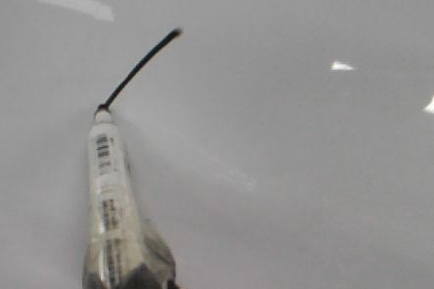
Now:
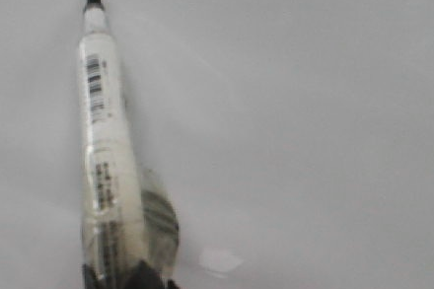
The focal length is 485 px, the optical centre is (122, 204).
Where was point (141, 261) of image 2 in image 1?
moved
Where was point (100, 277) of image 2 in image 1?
moved
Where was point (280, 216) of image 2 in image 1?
out of view
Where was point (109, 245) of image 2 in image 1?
moved
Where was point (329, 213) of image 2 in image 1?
out of view
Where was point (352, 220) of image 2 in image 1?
out of view
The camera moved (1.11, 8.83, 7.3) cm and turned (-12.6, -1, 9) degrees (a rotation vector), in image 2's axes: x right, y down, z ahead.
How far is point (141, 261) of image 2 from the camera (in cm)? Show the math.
In image 1: it moved, so can't triangulate
Depth by eye ≈ 12.5 cm
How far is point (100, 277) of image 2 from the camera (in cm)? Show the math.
In image 1: it moved, so can't triangulate
Depth by eye ≈ 12.5 cm
